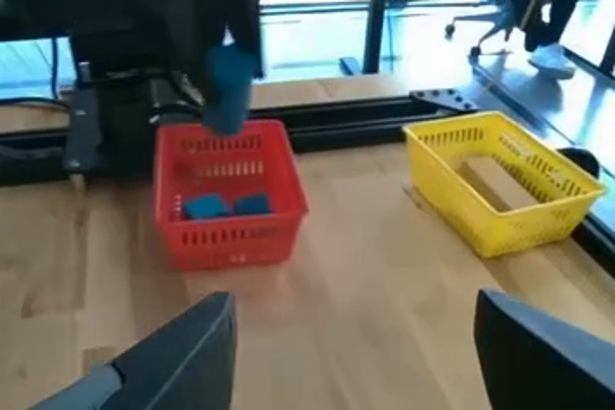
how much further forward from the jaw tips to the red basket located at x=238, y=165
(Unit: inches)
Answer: 17.0 inches.
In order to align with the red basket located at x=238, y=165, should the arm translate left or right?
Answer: Left.
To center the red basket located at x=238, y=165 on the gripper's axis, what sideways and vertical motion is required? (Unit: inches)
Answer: Left 3.1 inches, down 3.4 inches.
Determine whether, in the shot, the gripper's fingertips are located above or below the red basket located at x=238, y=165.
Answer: Below.
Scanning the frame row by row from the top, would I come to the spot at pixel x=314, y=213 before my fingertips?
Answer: Yes.
